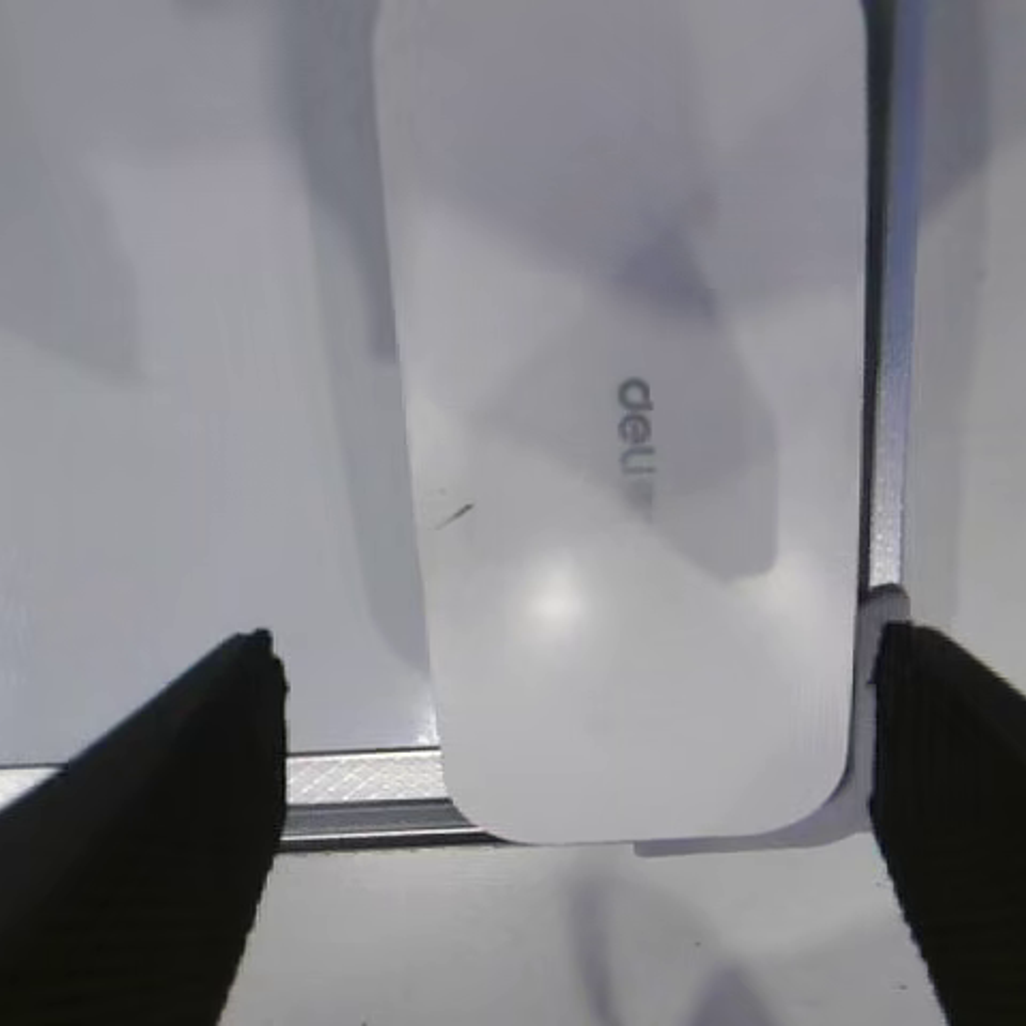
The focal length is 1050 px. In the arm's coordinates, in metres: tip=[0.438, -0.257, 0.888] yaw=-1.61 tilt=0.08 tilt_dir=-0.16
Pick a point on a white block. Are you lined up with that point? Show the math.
White block: at (625, 385)
Spot straight below the gripper: (570, 575)
Error right in the picture ≈ 0.008 m
Error up in the picture ≈ 0.028 m
Picture right, in the arm's axes = (cos(yaw), sin(yaw)) = (cos(-1.61), sin(-1.61)) = (-0.039, -0.999)
Picture up, in the arm's axes = (-sin(yaw), cos(yaw)) = (0.999, -0.039)
Move = error right × picture right + error up × picture up = 0.008 × (-0.039, -0.999) + 0.028 × (0.999, -0.039) = (0.028, -0.009) m
New position = tip + move = (0.438, -0.257) + (0.028, -0.009) = (0.466, -0.266) m
Distance to move = √(0.028² + (-0.009)²) = 0.029 m
Lined up (within 0.02 m)? 0.029 ≥ 0.02, so no
